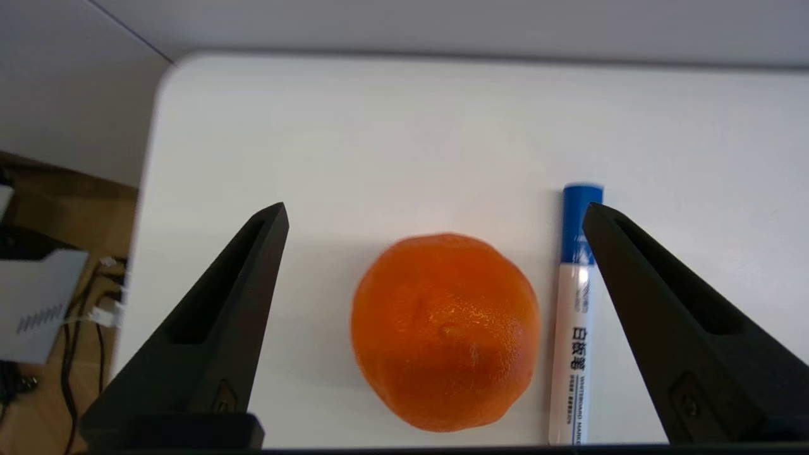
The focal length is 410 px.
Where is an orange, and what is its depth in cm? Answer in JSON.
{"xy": [445, 331], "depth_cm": 13.7}
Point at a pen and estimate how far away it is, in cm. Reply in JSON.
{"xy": [574, 315], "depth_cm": 18.9}
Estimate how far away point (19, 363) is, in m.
0.963
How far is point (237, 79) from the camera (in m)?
0.239
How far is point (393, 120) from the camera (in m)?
0.226
